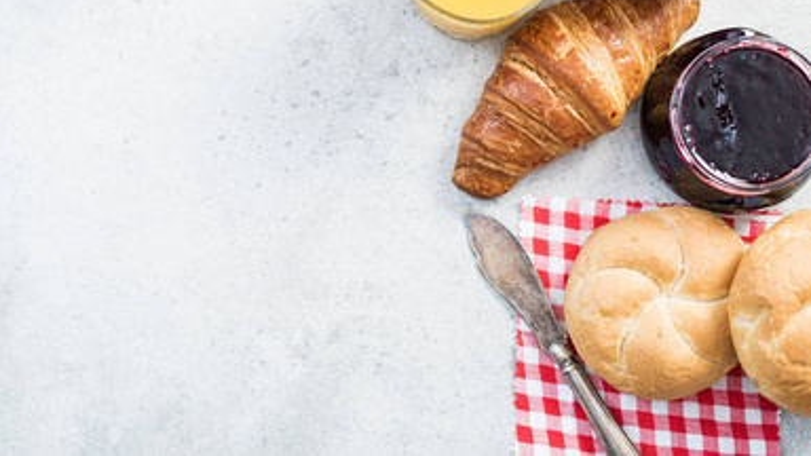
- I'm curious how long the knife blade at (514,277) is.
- 7.9 cm
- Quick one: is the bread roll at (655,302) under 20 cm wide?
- yep
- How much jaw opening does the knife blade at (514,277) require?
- 2.3 cm
